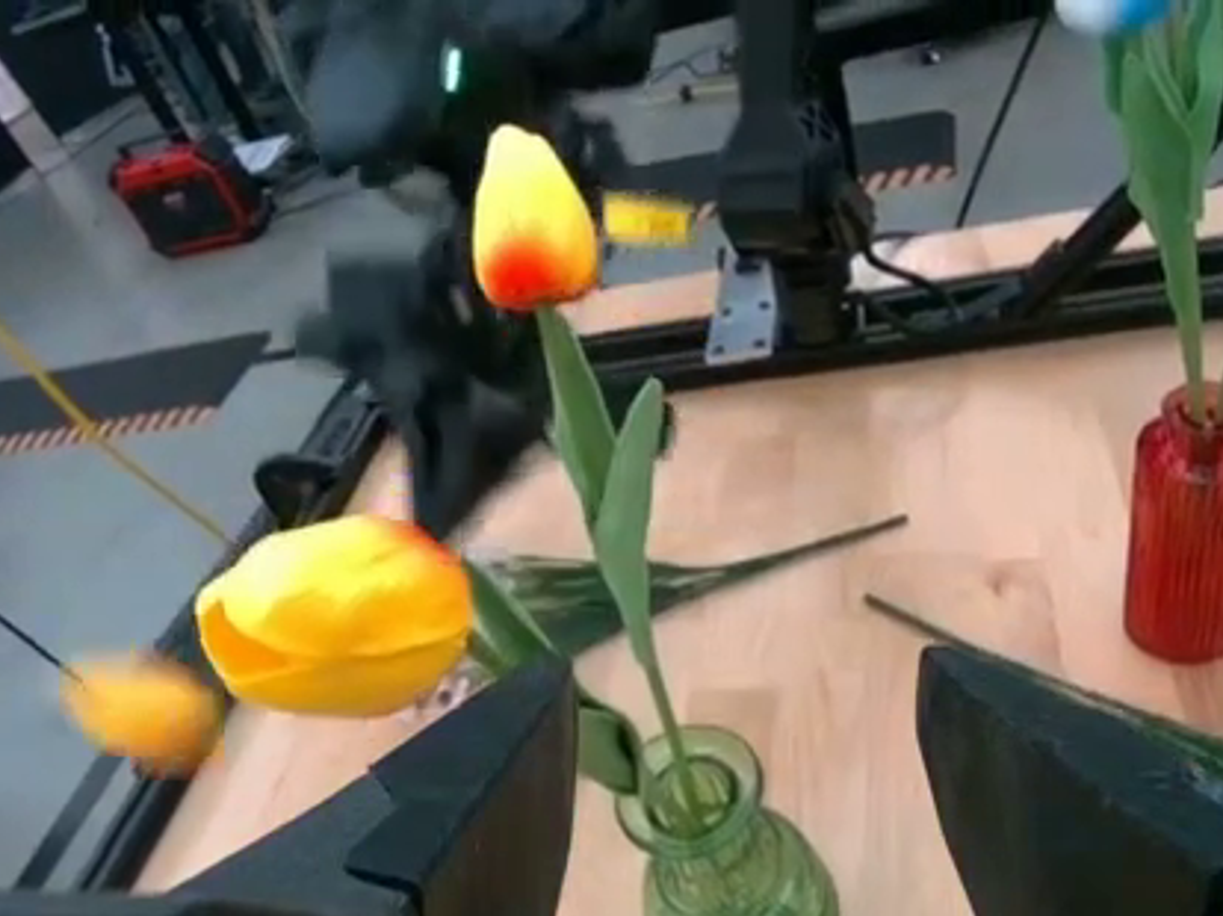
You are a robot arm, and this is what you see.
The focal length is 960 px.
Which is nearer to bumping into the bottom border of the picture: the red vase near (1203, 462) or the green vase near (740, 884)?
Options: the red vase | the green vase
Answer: the green vase
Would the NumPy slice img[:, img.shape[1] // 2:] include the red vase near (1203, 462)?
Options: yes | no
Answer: yes
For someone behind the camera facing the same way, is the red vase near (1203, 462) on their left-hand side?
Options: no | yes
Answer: no
